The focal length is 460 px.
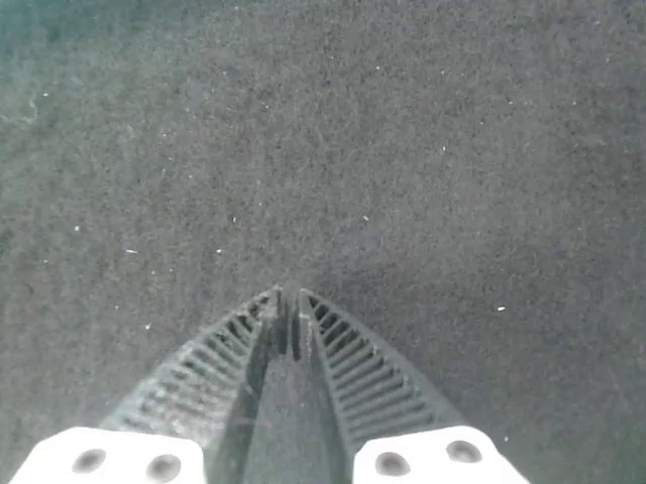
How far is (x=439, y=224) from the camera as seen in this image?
0.454ft

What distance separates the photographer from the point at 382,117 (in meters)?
0.142

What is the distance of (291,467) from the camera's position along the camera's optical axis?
0.134 metres

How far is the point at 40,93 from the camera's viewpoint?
0.152 m

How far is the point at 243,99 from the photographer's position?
146 millimetres

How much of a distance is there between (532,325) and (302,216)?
0.075m

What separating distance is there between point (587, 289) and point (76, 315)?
0.156 m

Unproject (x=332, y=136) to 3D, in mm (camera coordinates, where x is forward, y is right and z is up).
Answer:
(143, 5, 31)

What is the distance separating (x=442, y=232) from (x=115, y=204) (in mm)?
103

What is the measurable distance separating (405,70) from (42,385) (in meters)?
0.151

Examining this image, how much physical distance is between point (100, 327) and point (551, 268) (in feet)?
0.454

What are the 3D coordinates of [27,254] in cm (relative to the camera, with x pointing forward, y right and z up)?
(14.8, -9.3, -0.6)

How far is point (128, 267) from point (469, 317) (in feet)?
0.348

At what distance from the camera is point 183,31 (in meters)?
0.149

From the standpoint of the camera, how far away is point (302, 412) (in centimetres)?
13.6

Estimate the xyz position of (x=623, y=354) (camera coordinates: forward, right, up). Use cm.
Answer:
(13.1, 8.8, -3.4)

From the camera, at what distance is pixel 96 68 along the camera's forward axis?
0.495 ft

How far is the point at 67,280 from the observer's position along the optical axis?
5.76 inches
